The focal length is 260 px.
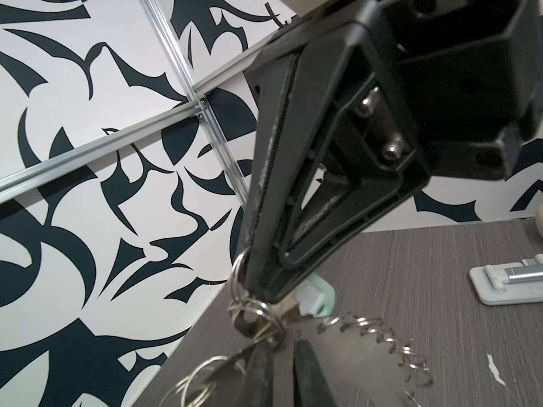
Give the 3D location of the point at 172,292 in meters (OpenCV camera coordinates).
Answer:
(-0.234, 0.199, 0.636)

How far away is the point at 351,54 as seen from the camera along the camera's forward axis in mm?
72

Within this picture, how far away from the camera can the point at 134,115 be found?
62.3 centimetres

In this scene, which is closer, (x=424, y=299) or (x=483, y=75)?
(x=483, y=75)

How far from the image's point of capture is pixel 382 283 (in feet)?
1.561

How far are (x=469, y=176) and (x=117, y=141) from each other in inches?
24.49

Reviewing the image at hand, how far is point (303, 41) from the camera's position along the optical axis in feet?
0.291

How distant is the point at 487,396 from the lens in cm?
28.0

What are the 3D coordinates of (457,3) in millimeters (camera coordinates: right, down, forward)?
(49, -49, 68)

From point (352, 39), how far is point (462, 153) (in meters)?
0.052

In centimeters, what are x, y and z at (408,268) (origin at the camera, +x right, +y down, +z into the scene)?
(25.3, 11.2, 47.7)

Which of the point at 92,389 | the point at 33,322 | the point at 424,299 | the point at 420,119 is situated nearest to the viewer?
the point at 420,119

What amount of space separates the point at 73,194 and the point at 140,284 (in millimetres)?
214

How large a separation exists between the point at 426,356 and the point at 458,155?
13.97 inches

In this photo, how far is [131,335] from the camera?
0.554m

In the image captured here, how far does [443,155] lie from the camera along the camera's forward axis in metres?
0.093

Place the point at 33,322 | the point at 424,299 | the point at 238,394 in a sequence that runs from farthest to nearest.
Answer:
1. the point at 33,322
2. the point at 424,299
3. the point at 238,394

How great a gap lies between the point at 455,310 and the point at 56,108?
74.9 centimetres

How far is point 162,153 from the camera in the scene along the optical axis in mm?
668

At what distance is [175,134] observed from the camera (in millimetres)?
704

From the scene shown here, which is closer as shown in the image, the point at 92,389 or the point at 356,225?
the point at 356,225

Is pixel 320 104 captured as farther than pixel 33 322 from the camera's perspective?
No

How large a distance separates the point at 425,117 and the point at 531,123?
30mm
